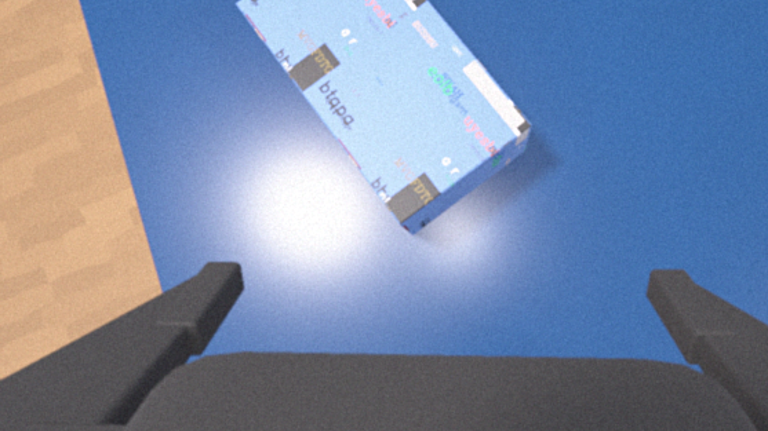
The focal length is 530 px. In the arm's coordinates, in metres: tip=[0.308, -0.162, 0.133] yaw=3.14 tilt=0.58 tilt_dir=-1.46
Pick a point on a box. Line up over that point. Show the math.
Box: at (386, 75)
Spot straight below the gripper: (469, 288)
Offset right in the image ≈ -0.050 m
Offset up in the image ≈ 0.129 m
Image right, in the arm's axes = (cos(yaw), sin(yaw)) = (cos(3.14), sin(3.14)) = (-1.000, 0.002)
Image up, in the arm's axes = (-sin(yaw), cos(yaw)) = (-0.002, -1.000)
Move = offset right × image right + offset up × image up = -0.050 × (-1.000, 0.002) + 0.129 × (-0.002, -1.000) = (0.050, -0.129) m
New position = tip + move = (0.308, -0.162) + (0.050, -0.129) = (0.358, -0.291) m
Length of the move = √(0.050² + (-0.129)²) = 0.138 m
Lined up already (within 0.02 m)? 0.138 ≥ 0.02, so no
